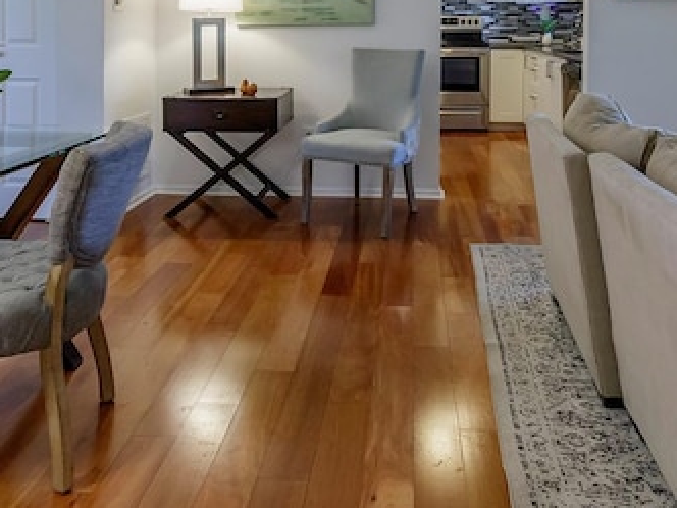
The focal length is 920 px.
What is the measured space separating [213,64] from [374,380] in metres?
3.42

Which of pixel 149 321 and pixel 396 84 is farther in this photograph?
pixel 396 84

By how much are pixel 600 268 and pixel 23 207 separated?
6.05 ft

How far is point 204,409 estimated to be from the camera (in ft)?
8.80

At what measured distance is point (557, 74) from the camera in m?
7.80

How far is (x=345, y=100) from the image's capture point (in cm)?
579

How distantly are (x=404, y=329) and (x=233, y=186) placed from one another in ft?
7.42

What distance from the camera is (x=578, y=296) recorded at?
9.13ft

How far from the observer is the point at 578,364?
296cm

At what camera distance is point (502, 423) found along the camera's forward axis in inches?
100

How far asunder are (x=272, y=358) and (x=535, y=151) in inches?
46.1

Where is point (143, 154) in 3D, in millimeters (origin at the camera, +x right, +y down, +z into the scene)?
(-499, -257, 2358)

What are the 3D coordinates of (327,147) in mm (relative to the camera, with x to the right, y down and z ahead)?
(-60, -575, 4953)

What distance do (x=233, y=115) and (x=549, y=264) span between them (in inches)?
90.7

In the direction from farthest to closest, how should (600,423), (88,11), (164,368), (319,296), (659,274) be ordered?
(88,11), (319,296), (164,368), (600,423), (659,274)

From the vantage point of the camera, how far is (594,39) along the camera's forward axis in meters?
5.55

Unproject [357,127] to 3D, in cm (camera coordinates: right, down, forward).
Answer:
(12, -76, 545)

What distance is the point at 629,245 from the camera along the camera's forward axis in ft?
6.80

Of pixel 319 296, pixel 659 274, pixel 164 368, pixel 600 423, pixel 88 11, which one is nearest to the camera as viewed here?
pixel 659 274

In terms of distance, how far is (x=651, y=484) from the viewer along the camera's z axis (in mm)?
2194

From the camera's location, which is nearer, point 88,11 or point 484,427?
point 484,427

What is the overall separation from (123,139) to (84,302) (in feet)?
1.43
